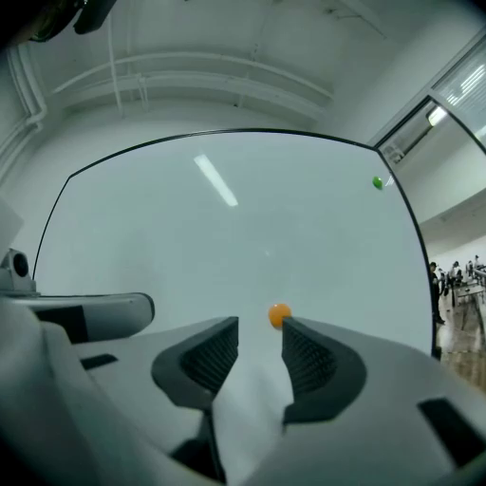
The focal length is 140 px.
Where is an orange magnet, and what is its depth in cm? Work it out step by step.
Pixel: (280, 313)
Edges: (270, 324), (286, 305)
Span in the image = sqrt((286 - 270)^2 + (324 - 305)^2) = 25 px
Physical span: about 3.2 cm
Depth = focal length * physical span / span in the image = 140 * 3.2 / 25 = 17.9 cm
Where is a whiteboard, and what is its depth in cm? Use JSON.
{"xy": [239, 219], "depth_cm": 22.2}
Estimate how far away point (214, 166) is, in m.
0.262
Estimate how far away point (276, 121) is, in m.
1.458
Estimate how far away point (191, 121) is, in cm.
108.1
